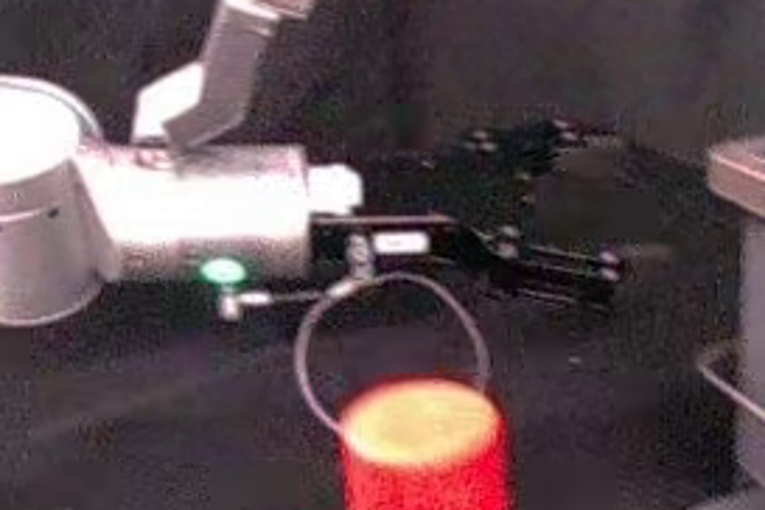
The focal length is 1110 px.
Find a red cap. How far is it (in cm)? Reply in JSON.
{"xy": [424, 449], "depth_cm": 19.1}
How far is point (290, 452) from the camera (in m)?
0.493
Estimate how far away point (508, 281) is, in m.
0.459
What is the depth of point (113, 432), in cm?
51.8
